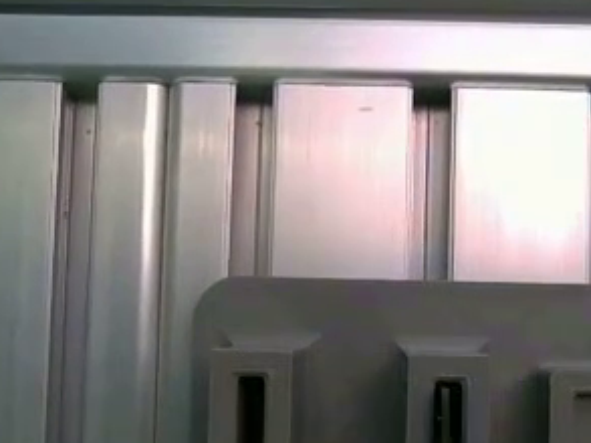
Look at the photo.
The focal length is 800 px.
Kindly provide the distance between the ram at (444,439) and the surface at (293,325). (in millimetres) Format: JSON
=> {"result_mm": 41}
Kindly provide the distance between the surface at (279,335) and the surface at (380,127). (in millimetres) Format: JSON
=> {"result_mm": 51}
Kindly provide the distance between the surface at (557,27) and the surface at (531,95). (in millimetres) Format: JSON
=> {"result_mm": 17}
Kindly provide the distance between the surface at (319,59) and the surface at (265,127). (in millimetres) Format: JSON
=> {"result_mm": 19}
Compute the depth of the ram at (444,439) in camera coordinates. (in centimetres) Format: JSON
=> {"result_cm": 14.5}
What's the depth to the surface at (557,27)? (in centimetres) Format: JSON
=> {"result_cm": 17.8}
